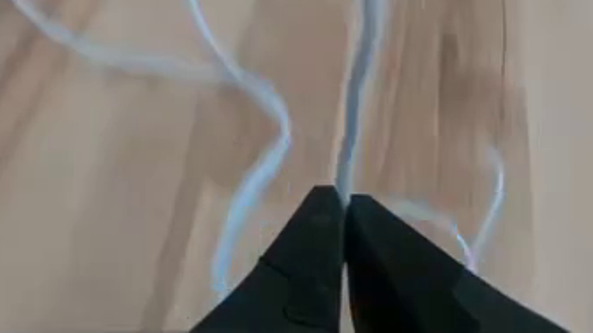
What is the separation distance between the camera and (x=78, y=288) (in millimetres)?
174

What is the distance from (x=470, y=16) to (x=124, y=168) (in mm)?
178

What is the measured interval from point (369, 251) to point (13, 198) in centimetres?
13.7

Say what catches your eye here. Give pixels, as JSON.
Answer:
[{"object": "thin white string-like cord", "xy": [265, 94]}]

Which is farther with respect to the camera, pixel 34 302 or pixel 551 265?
pixel 551 265

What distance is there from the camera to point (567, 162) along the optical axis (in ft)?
0.821

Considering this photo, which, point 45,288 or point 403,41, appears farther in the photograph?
point 403,41

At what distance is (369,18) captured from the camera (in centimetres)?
25.2

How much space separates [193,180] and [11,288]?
64 mm

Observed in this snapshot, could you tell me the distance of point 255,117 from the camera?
0.706ft

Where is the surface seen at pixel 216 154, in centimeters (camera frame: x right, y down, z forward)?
(-2.9, -0.5, 20.4)

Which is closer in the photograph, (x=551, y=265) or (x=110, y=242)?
(x=110, y=242)

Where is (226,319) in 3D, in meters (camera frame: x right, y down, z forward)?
(-0.007, 0.016, 0.062)

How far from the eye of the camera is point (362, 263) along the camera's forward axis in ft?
0.287

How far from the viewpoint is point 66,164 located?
18.7cm

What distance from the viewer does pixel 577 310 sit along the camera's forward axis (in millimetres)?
221

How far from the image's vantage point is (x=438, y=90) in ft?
0.808

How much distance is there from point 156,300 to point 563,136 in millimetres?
188
